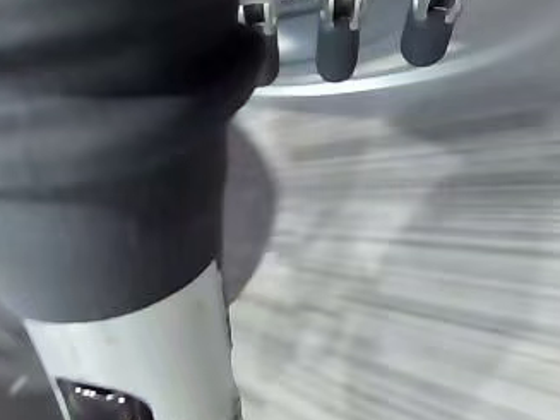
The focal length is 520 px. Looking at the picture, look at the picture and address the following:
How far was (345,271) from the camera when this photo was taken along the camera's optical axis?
860mm

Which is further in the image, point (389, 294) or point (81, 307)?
point (389, 294)

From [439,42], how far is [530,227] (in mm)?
492

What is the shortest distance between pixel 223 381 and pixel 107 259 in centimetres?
2.8

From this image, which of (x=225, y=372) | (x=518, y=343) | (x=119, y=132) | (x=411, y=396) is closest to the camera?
(x=119, y=132)

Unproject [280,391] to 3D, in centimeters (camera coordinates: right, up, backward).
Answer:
(-0.2, -34.9, -103.2)

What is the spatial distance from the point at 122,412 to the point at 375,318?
0.772 meters

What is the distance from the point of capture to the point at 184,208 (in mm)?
61

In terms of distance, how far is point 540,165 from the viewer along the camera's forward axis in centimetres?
59.1

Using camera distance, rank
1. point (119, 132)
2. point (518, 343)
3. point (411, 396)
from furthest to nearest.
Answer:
point (411, 396) → point (518, 343) → point (119, 132)

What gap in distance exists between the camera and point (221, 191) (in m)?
0.069

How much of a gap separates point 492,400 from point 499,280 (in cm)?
15.0

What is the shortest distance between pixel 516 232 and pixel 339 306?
1.112 ft

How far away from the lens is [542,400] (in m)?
0.613

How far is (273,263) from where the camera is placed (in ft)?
3.367

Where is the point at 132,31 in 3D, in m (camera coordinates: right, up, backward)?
(-0.014, 0.017, -0.047)

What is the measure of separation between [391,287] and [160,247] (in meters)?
0.751

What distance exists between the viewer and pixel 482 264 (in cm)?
66.1

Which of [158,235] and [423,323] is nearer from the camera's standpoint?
[158,235]

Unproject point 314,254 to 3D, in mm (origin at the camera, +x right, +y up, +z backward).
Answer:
(59, -77, -922)

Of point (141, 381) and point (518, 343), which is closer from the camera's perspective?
point (141, 381)

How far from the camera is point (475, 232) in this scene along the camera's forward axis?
2.180 feet

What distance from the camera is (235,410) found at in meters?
0.083
